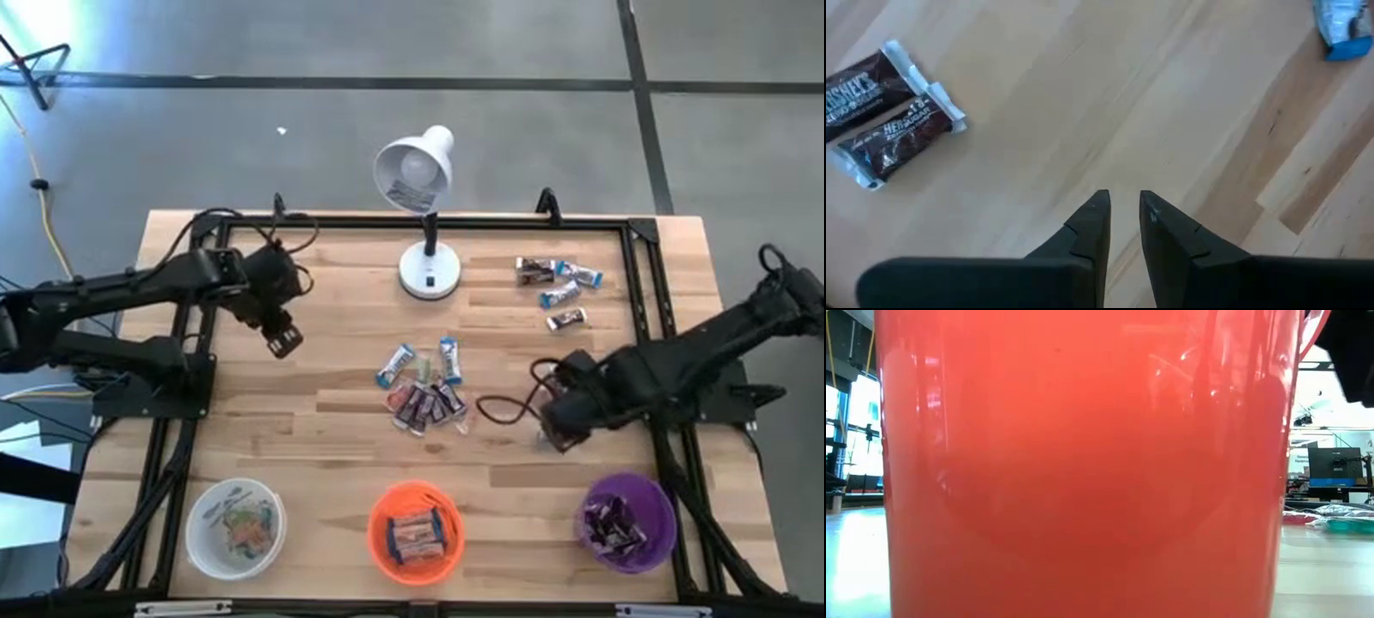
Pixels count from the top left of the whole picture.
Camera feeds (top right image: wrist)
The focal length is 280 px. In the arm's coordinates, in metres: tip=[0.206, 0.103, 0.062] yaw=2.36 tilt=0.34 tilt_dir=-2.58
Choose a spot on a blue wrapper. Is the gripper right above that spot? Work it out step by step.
Blue wrapper: pixel (1344, 25)
Going straight down, the gripper lands at: (1108, 182)
Gap right in the image ≈ 0.158 m
Gap up in the image ≈ 0.105 m
Image right, in the arm's axes = (cos(yaw), sin(yaw)) = (cos(2.36), sin(2.36)) = (-0.710, 0.704)
Image up, in the arm's axes = (-sin(yaw), cos(yaw)) = (-0.704, -0.710)
Move = gap right × image right + gap up × image up = 0.158 × (-0.710, 0.704) + 0.105 × (-0.704, -0.710) = (-0.186, 0.037) m
Target = tip + move = (0.206, 0.103) + (-0.186, 0.037) = (0.020, 0.140) m
Length of the move = √((-0.186)² + 0.037²) = 0.190 m
Lined up (within 0.02 m)? 0.190 ≥ 0.02, so no
